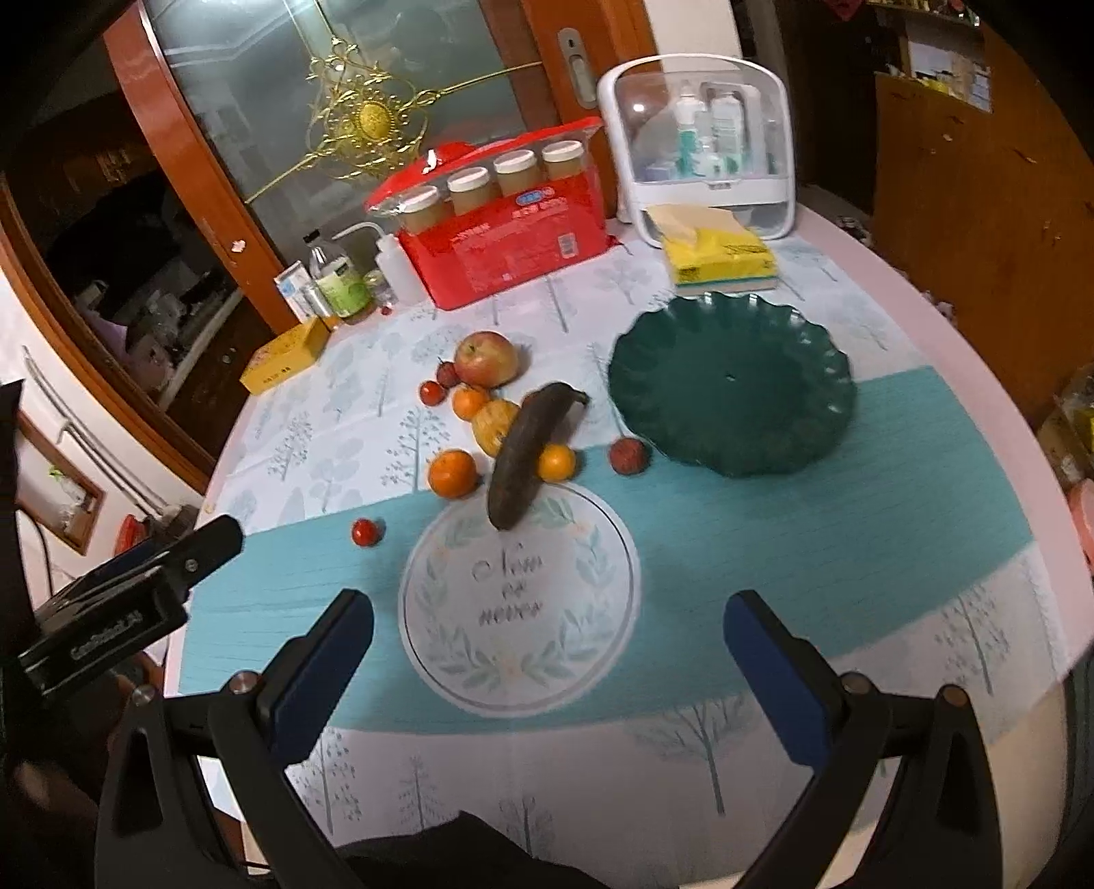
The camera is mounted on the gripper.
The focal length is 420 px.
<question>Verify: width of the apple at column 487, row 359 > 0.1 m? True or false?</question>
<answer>False.</answer>
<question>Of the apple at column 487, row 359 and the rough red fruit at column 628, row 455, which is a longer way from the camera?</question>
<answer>The apple.</answer>
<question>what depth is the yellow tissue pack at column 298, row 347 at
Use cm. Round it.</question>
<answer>Around 62 cm.</answer>
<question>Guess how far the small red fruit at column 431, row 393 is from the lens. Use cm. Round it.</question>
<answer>Around 46 cm.</answer>
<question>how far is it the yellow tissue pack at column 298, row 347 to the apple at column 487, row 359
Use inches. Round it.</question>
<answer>Around 17 in.</answer>
